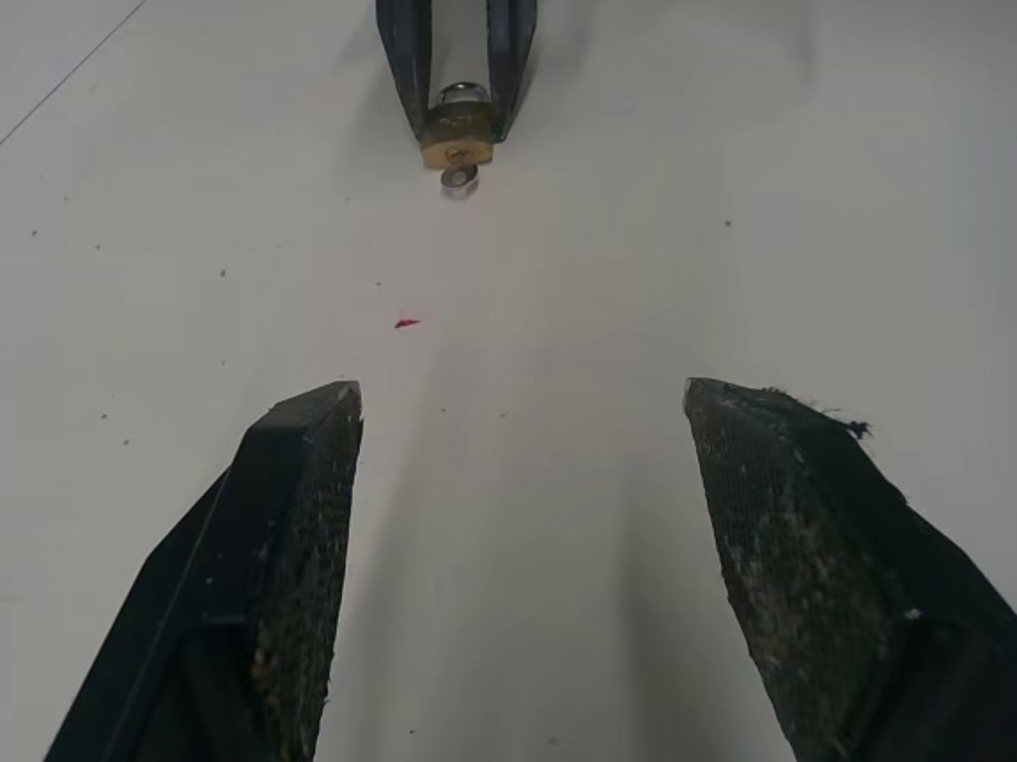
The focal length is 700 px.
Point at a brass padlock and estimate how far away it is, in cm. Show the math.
Location: (456, 140)
Opposite edges: (424, 126), (493, 126)
Size in the image = 493 − 424 = 69 px
True size ≈ 2.3 cm
Distance from the camera = focal length × true size ÷ size in the image = 700 × 2.3 ÷ 69 = 23.3 cm
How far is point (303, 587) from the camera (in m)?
0.07
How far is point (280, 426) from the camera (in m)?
0.08
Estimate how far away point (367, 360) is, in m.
0.20
